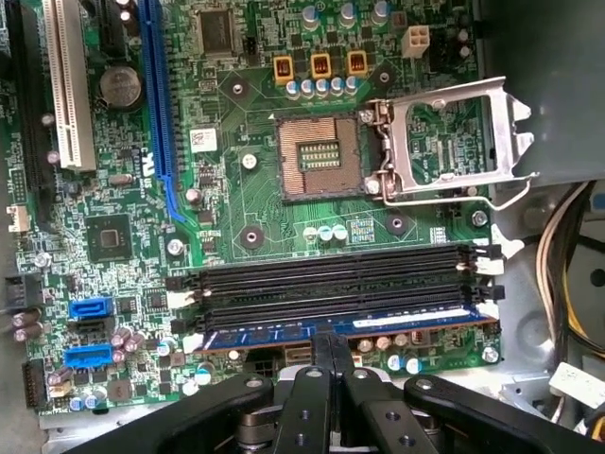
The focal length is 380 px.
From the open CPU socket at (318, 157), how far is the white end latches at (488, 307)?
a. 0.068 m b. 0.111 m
b.
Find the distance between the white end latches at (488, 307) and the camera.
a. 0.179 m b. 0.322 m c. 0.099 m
a.
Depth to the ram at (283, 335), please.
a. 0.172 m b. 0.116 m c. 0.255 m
a.
